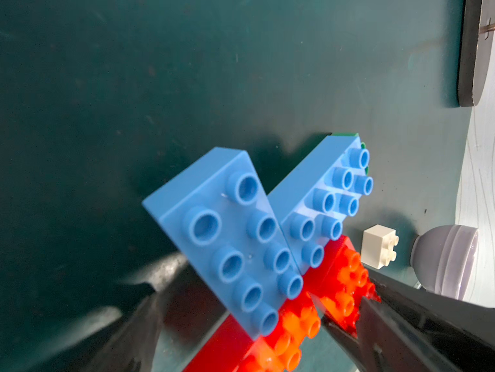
Quick one: in the hand's frame, is the blue brick at <209, 207> up or down from the tool line, and how far? Answer: 5.6 cm up
The blue brick at <209, 207>: left or right of the hand? Answer: Left
